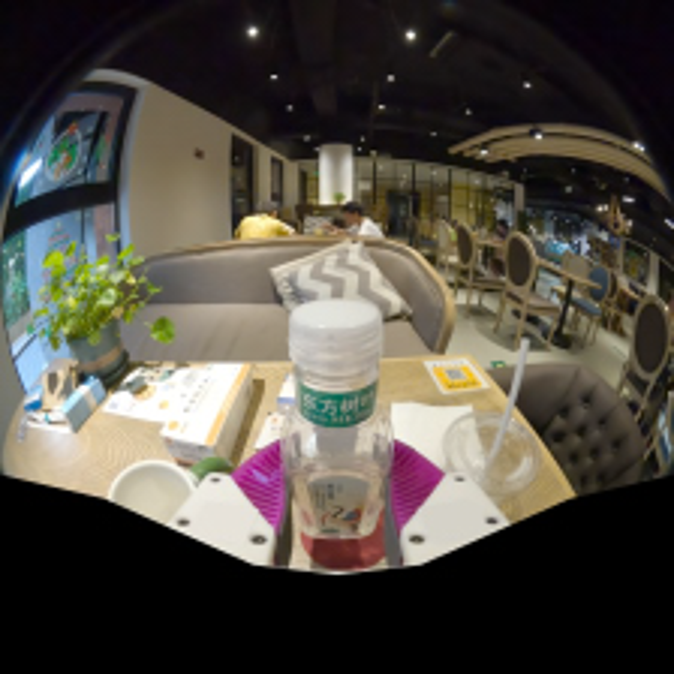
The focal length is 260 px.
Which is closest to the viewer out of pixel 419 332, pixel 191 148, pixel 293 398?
pixel 293 398

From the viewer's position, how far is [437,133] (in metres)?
3.646

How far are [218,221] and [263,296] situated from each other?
2.064 meters

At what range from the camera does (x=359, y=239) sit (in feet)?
4.247

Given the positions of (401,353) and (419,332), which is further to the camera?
(419,332)

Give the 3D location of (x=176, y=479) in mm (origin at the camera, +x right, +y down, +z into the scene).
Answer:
(-126, 112, 152)

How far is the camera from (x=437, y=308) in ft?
3.056

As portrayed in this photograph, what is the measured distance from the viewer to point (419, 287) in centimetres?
106.6

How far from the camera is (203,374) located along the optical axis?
0.338 meters

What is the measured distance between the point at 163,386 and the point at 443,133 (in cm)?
571.9

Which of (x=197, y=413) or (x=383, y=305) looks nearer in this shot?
(x=197, y=413)

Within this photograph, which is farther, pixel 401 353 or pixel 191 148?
pixel 191 148

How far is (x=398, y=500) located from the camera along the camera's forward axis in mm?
86

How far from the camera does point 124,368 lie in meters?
0.405

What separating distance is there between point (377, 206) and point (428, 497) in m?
6.298

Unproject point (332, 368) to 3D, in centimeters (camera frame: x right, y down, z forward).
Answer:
(-0.2, 1.1, 8.9)

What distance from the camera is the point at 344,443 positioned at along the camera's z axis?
98 mm

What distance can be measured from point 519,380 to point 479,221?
6.834 m

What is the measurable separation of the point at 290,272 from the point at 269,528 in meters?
1.153

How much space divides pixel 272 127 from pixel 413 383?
193.89 inches

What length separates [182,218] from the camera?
6.250 ft

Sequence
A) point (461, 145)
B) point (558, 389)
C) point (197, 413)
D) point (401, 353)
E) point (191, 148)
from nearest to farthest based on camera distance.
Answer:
1. point (197, 413)
2. point (558, 389)
3. point (401, 353)
4. point (191, 148)
5. point (461, 145)

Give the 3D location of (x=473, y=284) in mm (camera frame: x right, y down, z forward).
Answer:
(1400, -532, 2411)
